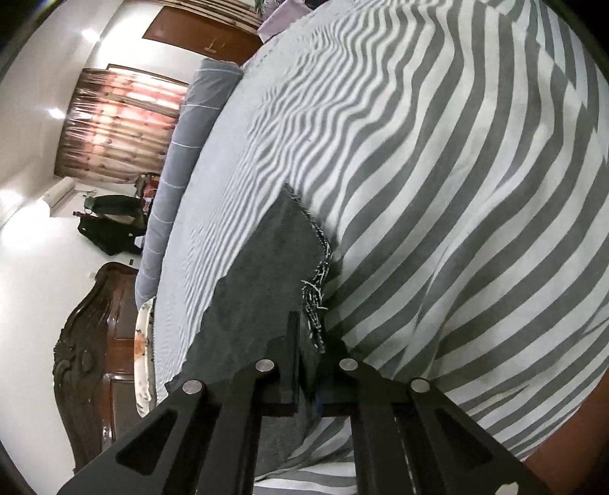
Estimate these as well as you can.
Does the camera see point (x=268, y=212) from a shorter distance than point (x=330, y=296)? No
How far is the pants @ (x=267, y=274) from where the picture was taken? 17.0 cm
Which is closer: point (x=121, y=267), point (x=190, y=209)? Point (x=190, y=209)
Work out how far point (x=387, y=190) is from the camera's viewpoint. 10.3 cm
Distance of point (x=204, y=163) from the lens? 64.5 cm
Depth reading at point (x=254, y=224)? 21.3 cm
